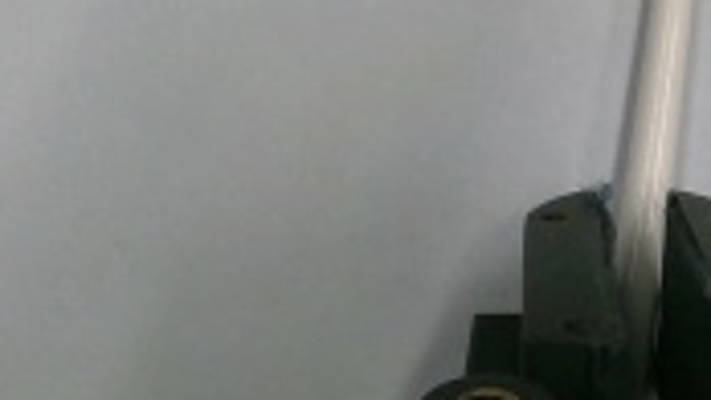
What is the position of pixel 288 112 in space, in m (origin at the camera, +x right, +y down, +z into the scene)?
(-0.009, -0.012, 0.128)

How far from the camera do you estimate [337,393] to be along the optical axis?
0.372ft

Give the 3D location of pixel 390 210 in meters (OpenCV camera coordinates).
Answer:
(0.005, 0.001, 0.120)

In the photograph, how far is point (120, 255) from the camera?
0.411ft

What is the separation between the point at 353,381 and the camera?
0.11 metres

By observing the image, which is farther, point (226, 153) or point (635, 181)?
point (226, 153)

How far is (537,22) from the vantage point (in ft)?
0.41

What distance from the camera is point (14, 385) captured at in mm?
122

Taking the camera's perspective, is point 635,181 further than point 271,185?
No

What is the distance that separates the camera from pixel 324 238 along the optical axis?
0.396 ft

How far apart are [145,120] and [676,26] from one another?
0.07 meters

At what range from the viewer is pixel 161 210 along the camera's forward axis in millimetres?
126

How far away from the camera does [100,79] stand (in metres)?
0.14

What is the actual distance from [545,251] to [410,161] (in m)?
0.04

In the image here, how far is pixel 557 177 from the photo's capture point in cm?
11.7

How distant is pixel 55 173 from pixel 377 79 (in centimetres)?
4.5

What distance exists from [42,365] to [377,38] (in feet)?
0.20

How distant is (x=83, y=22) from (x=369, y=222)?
0.171 feet

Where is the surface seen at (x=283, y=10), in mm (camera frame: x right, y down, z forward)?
(-10, -27, 134)
